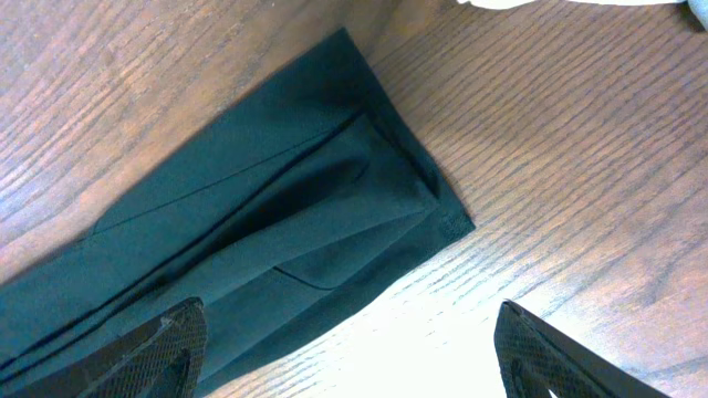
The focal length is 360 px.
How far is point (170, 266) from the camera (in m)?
0.225
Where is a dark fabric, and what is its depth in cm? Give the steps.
Pixel: (299, 206)
Endpoints: (149, 177), (277, 357)
Apparent span = sqrt((277 - 149)**2 + (357 - 177)**2) = 221 px
Real span ~ 13.6 cm
Depth = focal length * real span / apparent span = 360 * 13.6 / 221 = 22.2 cm
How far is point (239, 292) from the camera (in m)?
0.218
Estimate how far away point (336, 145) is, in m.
0.198
